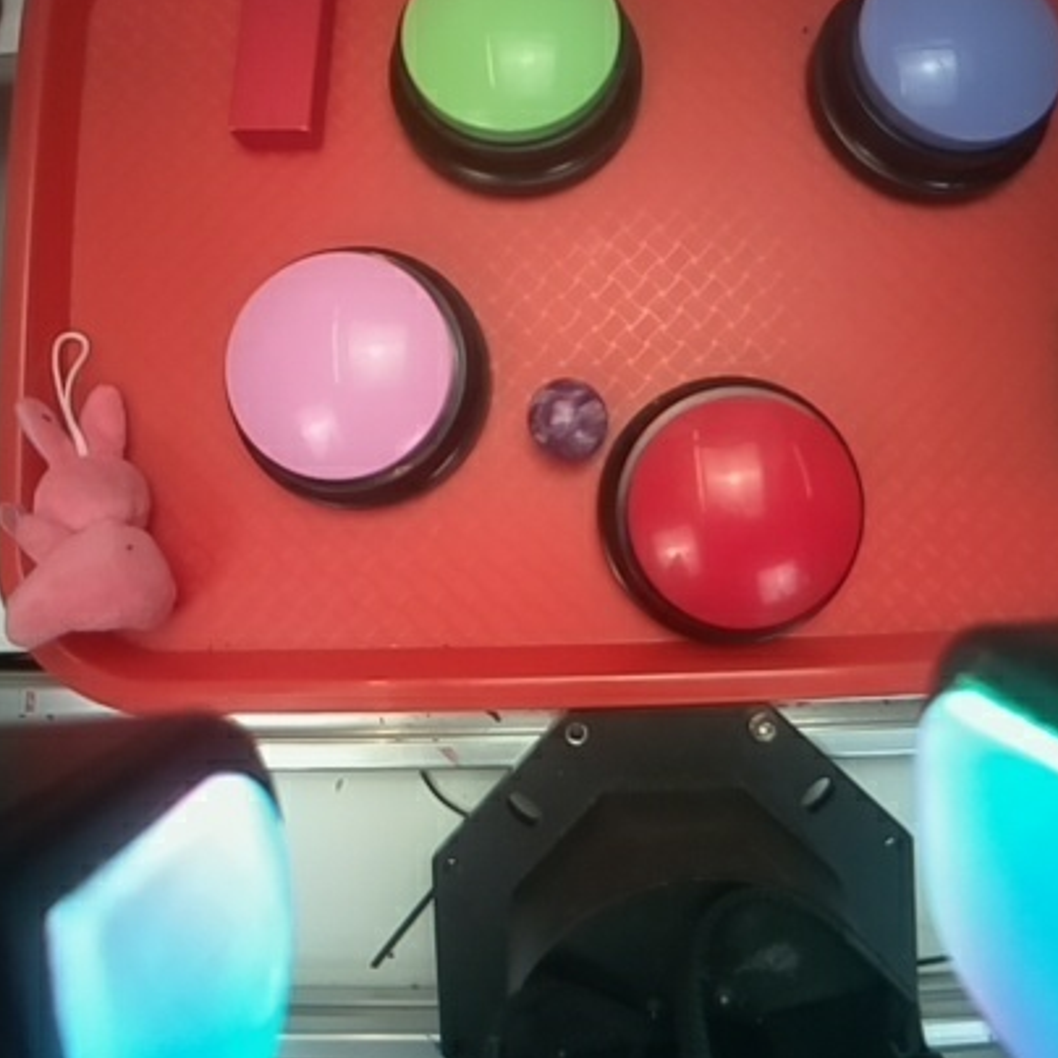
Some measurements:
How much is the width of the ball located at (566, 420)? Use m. Around 0.025m, I'd say.
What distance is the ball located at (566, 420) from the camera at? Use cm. About 26.9cm.
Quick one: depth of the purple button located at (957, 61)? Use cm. 26.9cm from the camera.
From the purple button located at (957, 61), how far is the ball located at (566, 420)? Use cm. 16.9cm or so.
